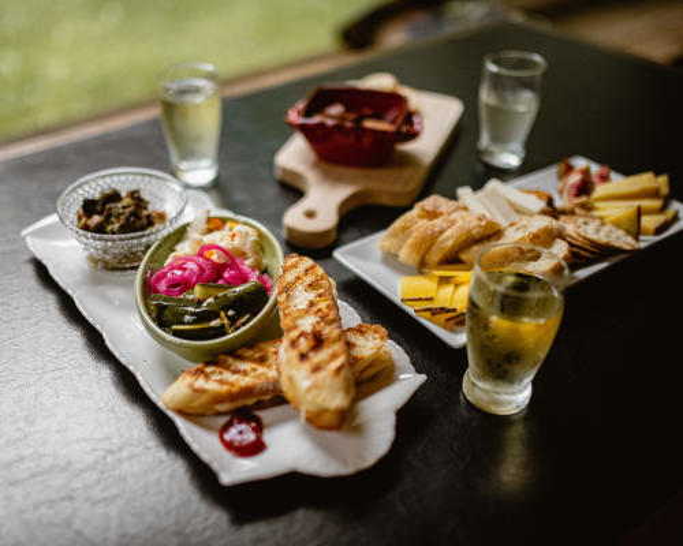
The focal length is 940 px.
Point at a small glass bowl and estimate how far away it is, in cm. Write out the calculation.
Position in the image: (126, 242)
Edge pixels: (68, 230), (183, 191)
Size in pixels = √((183 − 68)² + (230 − 191)²) = 121 px
Physical size ≈ 10.6 cm
Distance = focal length × physical size ÷ size in pixels = 940 × 10.6 ÷ 121 = 82.3 cm
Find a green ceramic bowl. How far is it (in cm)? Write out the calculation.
Position in the image: (216, 343)
Edge pixels: (142, 324), (282, 265)
Size in pixels = √((282 − 142)² + (324 − 265)²) = 152 px
Physical size ≈ 11.0 cm
Distance = focal length × physical size ÷ size in pixels = 940 × 11.0 ÷ 152 = 68.0 cm
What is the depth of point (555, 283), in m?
0.637
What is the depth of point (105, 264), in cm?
79.2
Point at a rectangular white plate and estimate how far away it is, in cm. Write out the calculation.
Position in the image: (167, 367)
Edge pixels: (22, 234), (380, 457)
Size in pixels = √((380 − 22)² + (457 − 234)²) = 422 px
Physical size ≈ 29.4 cm
Distance = focal length × physical size ÷ size in pixels = 940 × 29.4 ÷ 422 = 65.5 cm
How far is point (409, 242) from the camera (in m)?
0.776
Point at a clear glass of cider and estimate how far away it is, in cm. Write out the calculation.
Position in the image: (511, 322)
Edge pixels: (492, 412), (527, 245)
Size in pixels = √((527 − 492)² + (412 − 245)²) = 171 px
Physical size ≈ 11.7 cm
Distance = focal length × physical size ÷ size in pixels = 940 × 11.7 ÷ 171 = 64.3 cm
